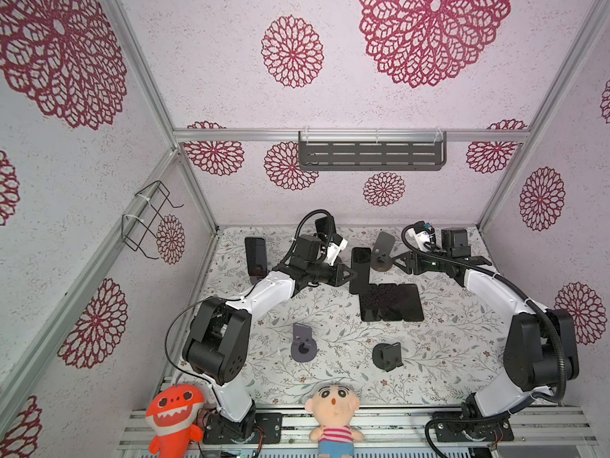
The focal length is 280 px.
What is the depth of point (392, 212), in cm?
124.6
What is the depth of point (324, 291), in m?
1.034
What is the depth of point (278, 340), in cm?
91.7
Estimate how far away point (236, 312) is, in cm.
48.8
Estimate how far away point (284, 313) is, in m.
0.978
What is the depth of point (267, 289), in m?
0.591
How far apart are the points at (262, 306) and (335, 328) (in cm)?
43.3
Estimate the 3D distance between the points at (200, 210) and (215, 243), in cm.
14.8
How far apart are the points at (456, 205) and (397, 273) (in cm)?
42.2
